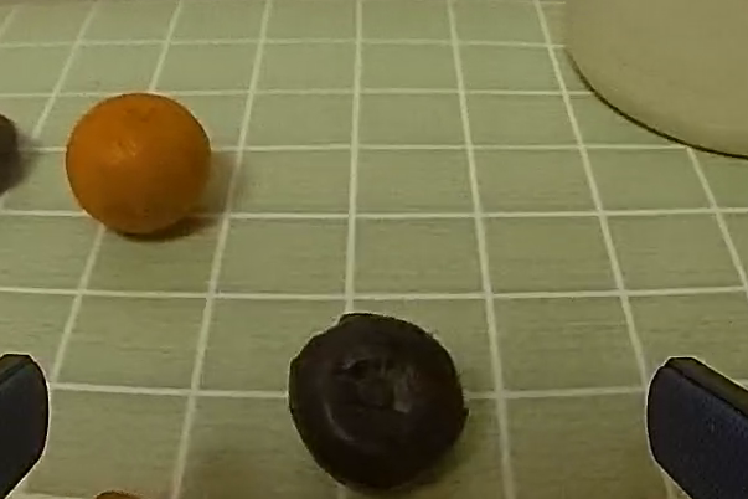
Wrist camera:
To crop this photo so the dark round fruit seen at (374,390) stays in but the orange fruit seen at (139,154) is cut off, which side should I trim from, left or right?

Left.

Slicing the image top to bottom at a point between the orange fruit seen at (139,154) and the dark round fruit seen at (374,390), would the dark round fruit seen at (374,390) be in the right or left half?

Right.

